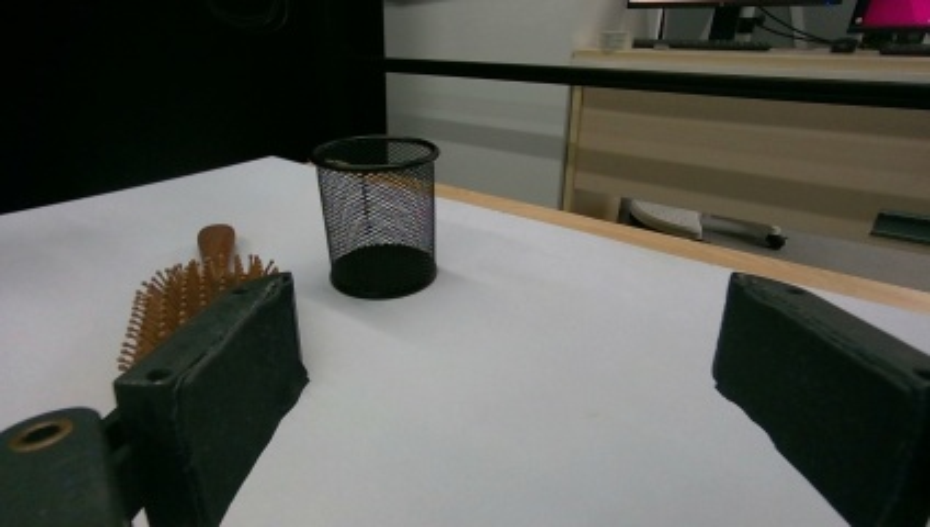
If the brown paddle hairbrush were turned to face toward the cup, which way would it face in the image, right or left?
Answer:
Right.
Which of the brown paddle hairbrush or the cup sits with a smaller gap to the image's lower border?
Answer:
The brown paddle hairbrush.
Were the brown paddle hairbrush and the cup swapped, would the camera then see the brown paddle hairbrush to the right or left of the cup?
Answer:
Right.
